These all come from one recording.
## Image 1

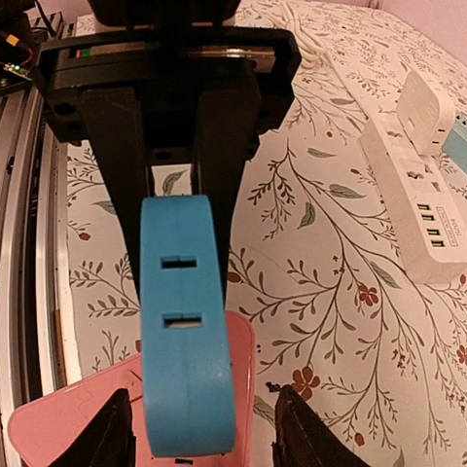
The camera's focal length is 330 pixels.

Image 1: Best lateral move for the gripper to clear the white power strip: left.
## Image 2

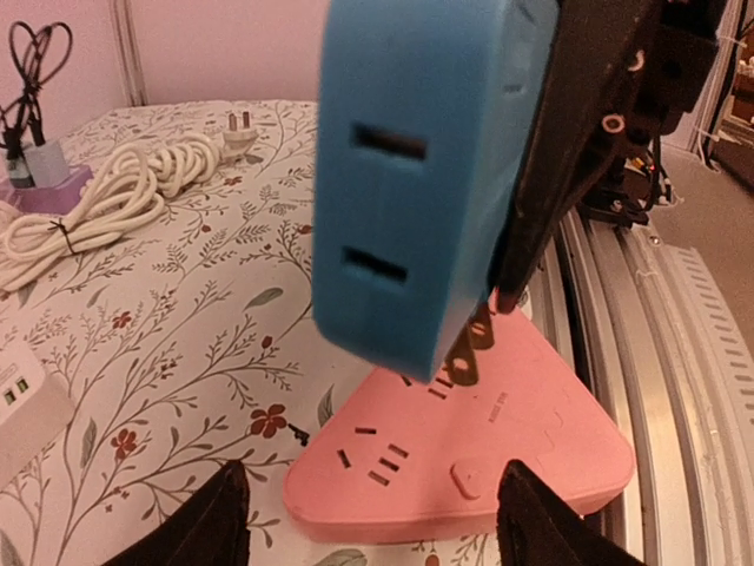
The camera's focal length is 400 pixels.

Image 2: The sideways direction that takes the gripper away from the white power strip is right.
